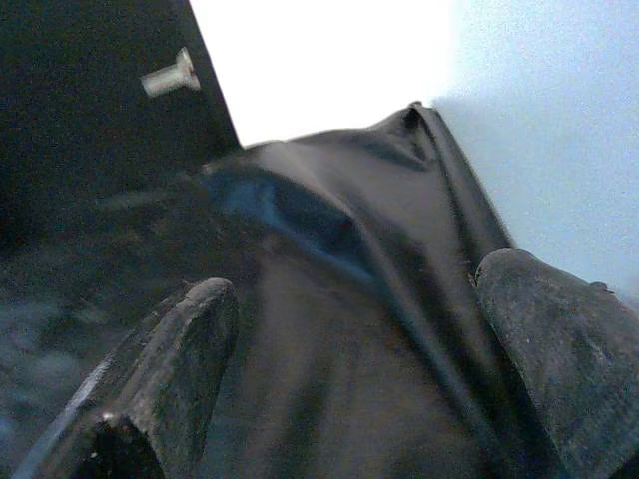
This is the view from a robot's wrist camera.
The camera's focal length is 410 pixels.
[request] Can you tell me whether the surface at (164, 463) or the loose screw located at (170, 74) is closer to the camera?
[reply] the surface at (164, 463)
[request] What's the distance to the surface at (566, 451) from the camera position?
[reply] 7.1 centimetres
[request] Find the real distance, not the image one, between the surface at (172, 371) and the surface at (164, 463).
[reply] 1.4 centimetres
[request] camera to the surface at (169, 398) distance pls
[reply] 6.6 centimetres
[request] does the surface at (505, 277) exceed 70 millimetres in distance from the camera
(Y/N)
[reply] Y
